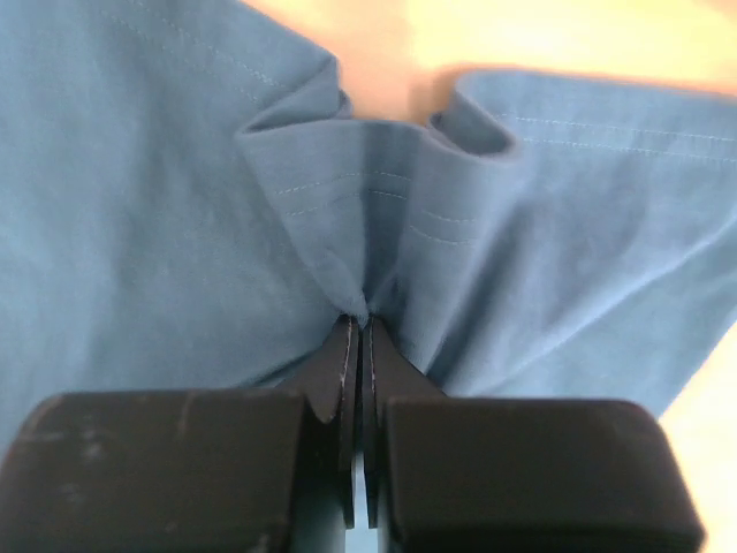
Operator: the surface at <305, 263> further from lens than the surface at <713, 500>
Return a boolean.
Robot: False
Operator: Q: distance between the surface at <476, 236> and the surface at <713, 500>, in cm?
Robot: 19.3
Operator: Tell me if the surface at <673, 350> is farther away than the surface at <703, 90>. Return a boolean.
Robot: True
